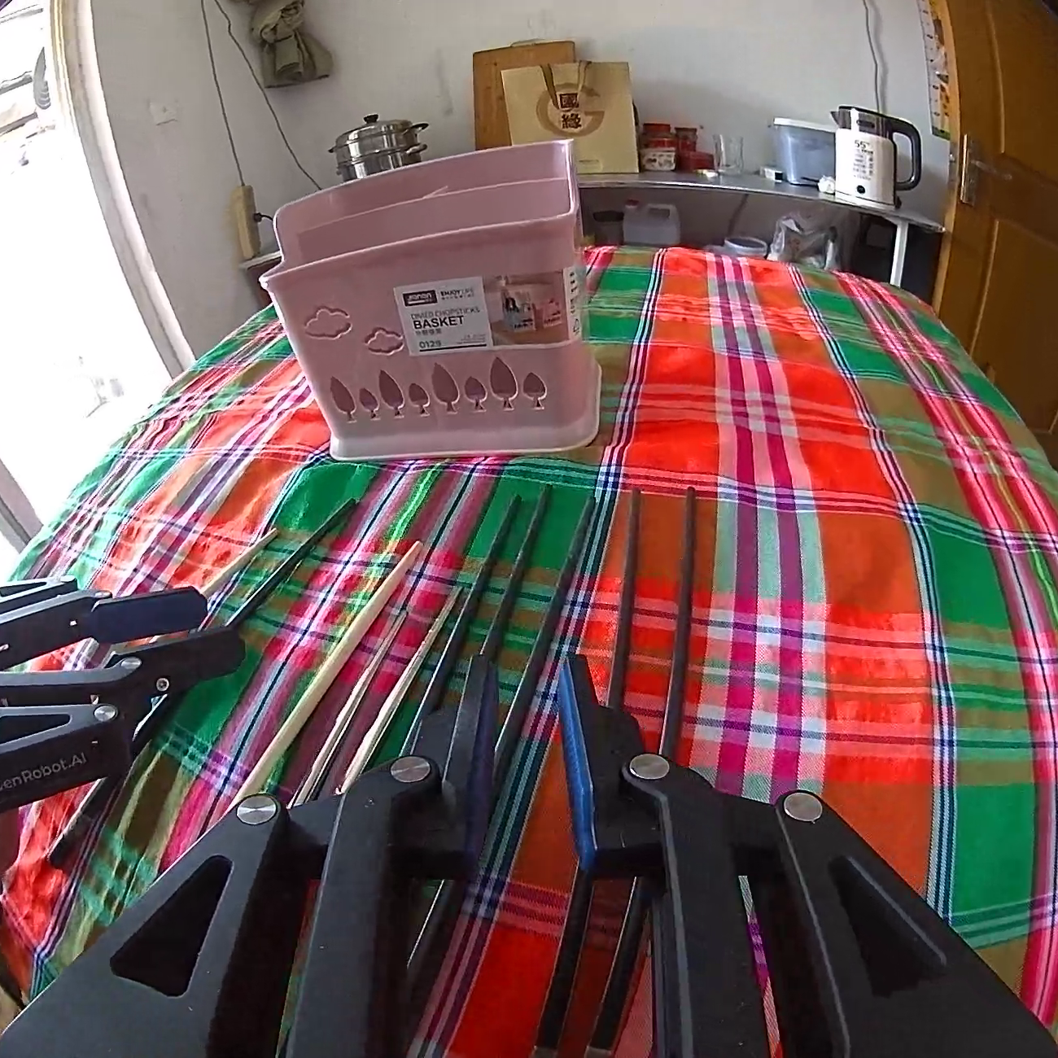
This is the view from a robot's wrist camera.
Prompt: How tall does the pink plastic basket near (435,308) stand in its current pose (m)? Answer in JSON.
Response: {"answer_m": 0.123}

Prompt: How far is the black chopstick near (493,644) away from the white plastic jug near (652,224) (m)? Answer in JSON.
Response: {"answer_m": 1.383}

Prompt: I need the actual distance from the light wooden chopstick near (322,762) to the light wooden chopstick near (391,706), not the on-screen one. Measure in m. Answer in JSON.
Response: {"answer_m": 0.031}

